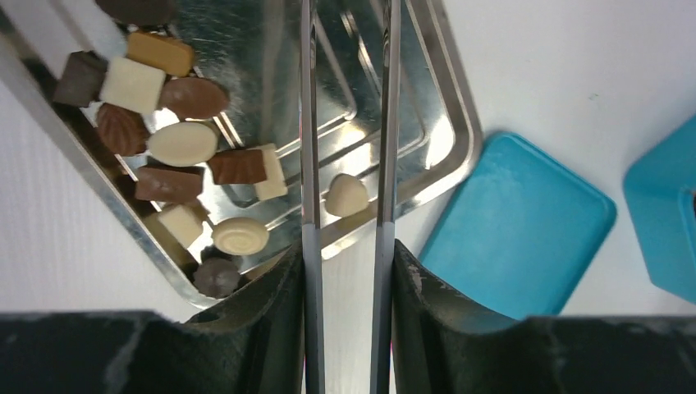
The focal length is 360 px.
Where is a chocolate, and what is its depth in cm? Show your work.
Position in the image: (192, 96)
Endpoints: (160, 98), (228, 98)
Size in pixels = 228 - 160 = 68 px
Physical size ≈ 3.8 cm
Distance from the camera = focal length · physical size / size in pixels = 360 · 3.8 / 68 = 20.1 cm
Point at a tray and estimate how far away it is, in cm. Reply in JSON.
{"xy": [240, 32], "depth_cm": 22.3}
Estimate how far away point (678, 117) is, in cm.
35.6
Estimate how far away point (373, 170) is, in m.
0.276
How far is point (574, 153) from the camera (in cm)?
33.0
